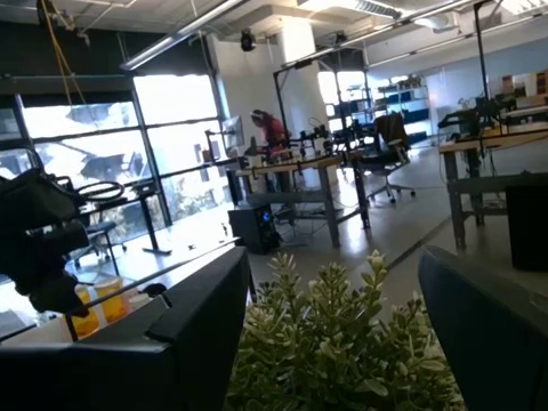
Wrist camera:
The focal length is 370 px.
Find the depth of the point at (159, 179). 174.0 in.
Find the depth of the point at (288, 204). 144.0 in.
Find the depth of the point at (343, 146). 147.4 in.
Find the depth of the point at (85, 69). 162.6 in.
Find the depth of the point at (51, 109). 156.4 in.
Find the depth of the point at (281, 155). 145.5 in.
